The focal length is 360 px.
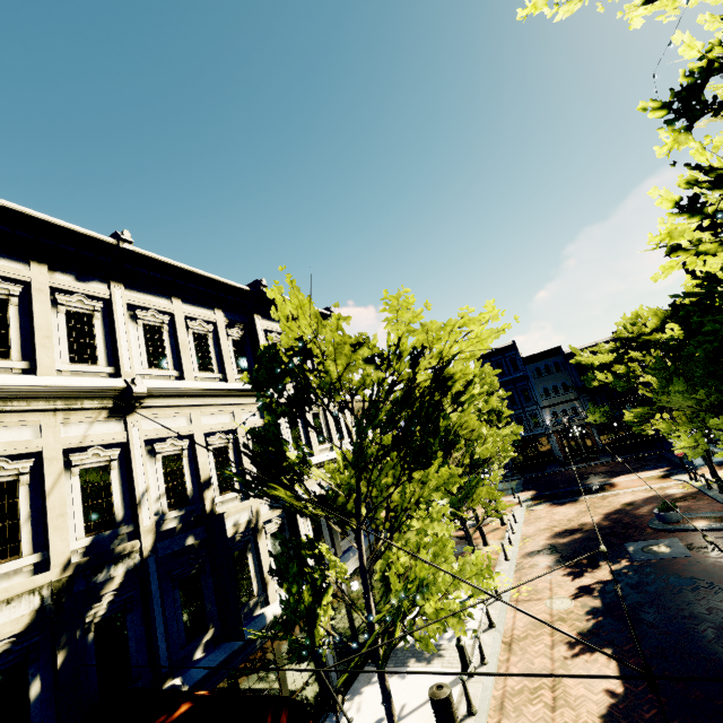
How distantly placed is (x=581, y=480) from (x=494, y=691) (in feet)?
81.4

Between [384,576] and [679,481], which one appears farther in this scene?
[679,481]

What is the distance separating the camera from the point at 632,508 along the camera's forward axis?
21062 mm

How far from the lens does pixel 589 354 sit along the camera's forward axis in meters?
37.3

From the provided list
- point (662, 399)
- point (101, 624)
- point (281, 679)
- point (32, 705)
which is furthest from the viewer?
point (662, 399)

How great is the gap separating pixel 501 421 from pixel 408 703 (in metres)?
17.9

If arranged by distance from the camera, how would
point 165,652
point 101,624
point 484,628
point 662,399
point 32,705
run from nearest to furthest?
point 32,705 < point 101,624 < point 165,652 < point 484,628 < point 662,399

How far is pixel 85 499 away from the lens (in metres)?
7.65

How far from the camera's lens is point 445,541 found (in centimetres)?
952

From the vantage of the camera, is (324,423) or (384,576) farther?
(324,423)

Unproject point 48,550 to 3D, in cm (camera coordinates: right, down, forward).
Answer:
(-587, 355, 677)

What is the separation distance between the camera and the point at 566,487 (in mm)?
29469

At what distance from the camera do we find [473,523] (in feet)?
85.7

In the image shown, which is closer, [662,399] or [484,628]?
[484,628]

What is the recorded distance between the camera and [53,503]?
7.02 meters

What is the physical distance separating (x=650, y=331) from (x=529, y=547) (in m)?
15.4

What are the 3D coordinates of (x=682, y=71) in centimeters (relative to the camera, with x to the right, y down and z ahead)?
(633, -571, 712)

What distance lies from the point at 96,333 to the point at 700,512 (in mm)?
26615

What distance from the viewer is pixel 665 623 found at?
36.5 feet

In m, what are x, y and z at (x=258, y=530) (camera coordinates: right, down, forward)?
(-3.15, 5.15, 11.02)

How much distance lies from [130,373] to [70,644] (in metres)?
5.54

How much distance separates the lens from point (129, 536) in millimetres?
8133

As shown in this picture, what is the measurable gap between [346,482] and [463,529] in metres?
8.72
